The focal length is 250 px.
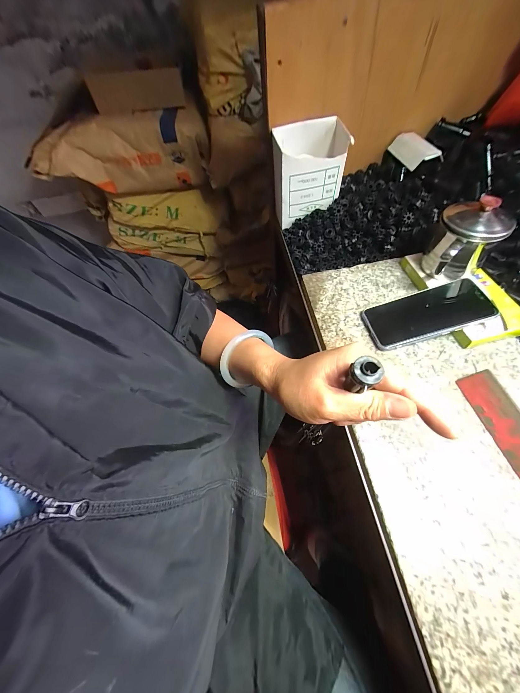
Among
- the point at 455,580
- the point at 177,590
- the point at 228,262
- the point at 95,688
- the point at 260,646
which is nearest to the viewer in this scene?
the point at 95,688

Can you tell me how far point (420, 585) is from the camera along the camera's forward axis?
0.751 ft

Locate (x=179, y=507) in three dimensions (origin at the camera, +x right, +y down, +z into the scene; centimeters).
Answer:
(-7.1, 14.2, 21.7)

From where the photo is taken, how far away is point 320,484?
2.977 feet

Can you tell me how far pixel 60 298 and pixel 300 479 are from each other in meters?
0.990

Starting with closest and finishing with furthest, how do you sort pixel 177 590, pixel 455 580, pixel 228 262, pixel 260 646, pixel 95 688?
1. pixel 95 688
2. pixel 177 590
3. pixel 455 580
4. pixel 260 646
5. pixel 228 262

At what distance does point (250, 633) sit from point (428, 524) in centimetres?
27.2

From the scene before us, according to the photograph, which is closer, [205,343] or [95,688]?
[95,688]

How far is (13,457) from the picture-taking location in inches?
5.17

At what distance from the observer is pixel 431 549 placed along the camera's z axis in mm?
241

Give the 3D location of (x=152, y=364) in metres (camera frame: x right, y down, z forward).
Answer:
(-0.096, 0.016, 0.219)

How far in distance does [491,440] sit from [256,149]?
887 mm

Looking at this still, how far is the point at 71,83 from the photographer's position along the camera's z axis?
3.085ft

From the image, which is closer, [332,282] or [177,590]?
[177,590]

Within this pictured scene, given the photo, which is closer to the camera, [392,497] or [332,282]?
[392,497]

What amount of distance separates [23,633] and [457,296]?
1.887ft

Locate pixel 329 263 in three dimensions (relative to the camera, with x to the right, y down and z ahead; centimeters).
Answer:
(13.2, -15.8, 47.1)

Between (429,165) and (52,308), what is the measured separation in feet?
1.947

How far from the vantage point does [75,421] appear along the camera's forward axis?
168mm

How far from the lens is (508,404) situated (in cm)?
27.7

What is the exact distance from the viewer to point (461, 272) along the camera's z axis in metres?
0.363

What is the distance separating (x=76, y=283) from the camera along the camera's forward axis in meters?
0.178

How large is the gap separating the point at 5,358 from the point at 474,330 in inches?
18.97
